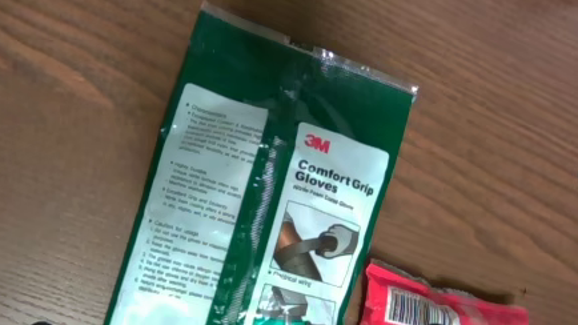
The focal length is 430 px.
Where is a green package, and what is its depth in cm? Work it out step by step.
Location: (281, 132)
Opposite edges: (137, 218), (354, 281)
Apparent span = √((354 - 137)² + (281 - 218)²) = 226 px
Real span ≈ 13.0 cm
Depth = focal length × real span / apparent span = 430 × 13.0 / 226 = 24.7 cm
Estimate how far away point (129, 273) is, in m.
0.232
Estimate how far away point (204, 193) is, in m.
0.238
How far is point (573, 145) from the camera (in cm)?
30.1
